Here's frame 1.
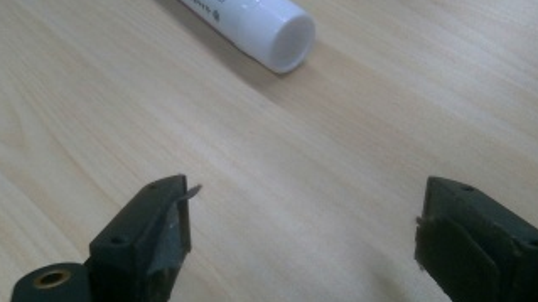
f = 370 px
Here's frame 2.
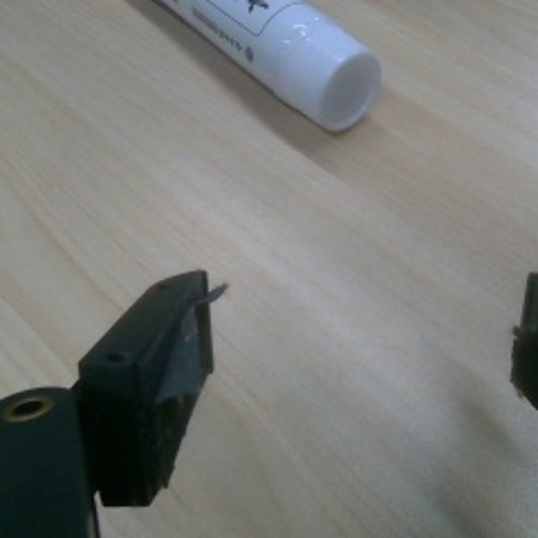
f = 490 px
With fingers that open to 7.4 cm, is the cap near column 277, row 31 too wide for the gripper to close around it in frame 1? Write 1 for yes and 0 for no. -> 0
